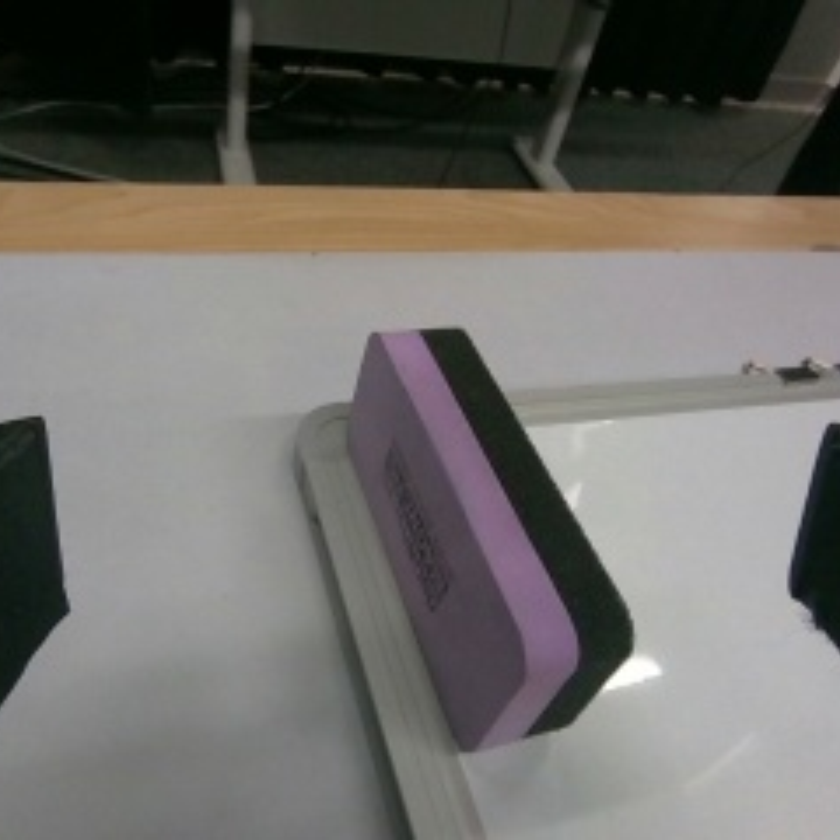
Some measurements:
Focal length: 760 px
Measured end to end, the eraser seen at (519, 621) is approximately 109 mm.
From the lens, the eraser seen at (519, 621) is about 159 mm away.
